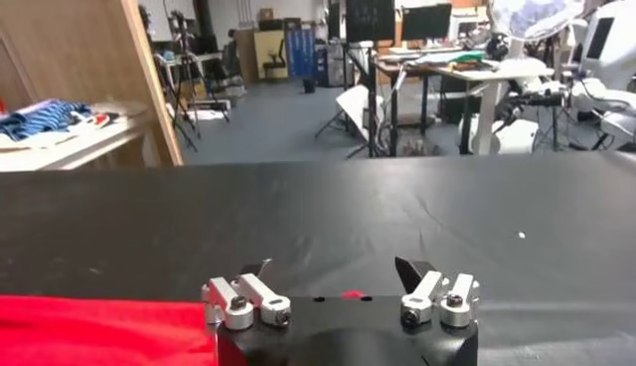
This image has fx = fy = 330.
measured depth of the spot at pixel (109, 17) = 4 ft
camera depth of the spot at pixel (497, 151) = 8 ft
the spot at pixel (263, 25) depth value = 21 ft
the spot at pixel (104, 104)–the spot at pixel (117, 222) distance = 3 ft
